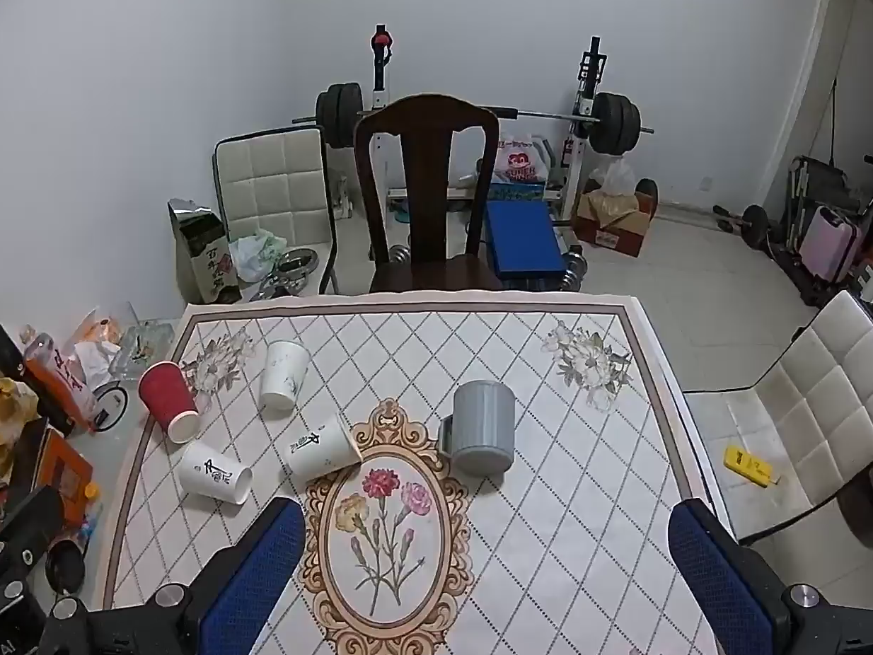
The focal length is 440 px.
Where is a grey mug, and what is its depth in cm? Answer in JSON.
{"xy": [475, 437], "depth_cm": 50.9}
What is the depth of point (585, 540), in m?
0.50
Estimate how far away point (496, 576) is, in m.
0.47
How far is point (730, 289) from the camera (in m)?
2.07
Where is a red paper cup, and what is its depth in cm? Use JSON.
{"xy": [165, 395], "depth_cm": 50.7}
